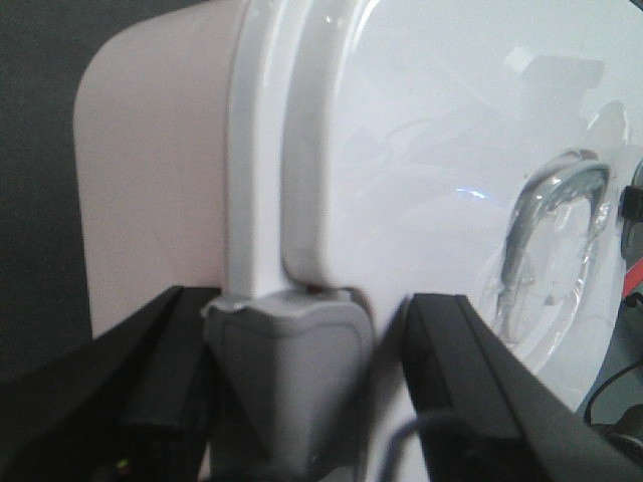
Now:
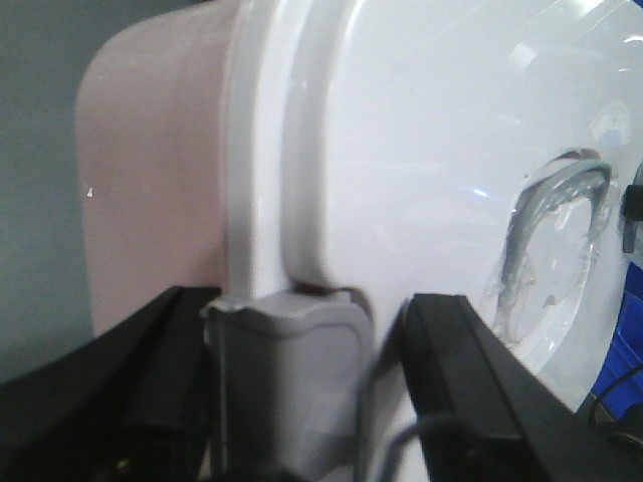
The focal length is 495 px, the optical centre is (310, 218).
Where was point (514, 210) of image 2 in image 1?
[513, 210]
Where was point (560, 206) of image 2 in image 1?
[559, 206]
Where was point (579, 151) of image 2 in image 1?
[577, 151]
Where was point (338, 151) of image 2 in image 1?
[339, 147]
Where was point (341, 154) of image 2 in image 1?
[342, 150]
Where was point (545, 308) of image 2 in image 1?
[544, 309]
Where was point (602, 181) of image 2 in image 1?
[600, 181]
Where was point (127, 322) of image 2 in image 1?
on the gripper
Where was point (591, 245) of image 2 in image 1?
[590, 246]
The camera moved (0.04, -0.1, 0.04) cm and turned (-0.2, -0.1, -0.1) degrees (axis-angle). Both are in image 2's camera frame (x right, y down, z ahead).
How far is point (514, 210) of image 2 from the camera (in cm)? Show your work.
In image 1: (513, 210)
Lens distortion: small
Corrected for the turn = (513, 210) rotated by (0.2, 0.1, 0.1) degrees = (514, 209)
Shift in y = 209 - 210 = -1 px, too small to triangulate
Estimated depth ≈ 15.1 cm
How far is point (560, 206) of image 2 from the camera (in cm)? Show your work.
In image 1: (559, 206)
Lens distortion: small
Corrected for the turn = (559, 206) rotated by (0.2, 0.1, 0.1) degrees = (560, 205)
Shift in y = 205 - 206 = -1 px, too small to triangulate
Estimated depth ≈ 17.2 cm
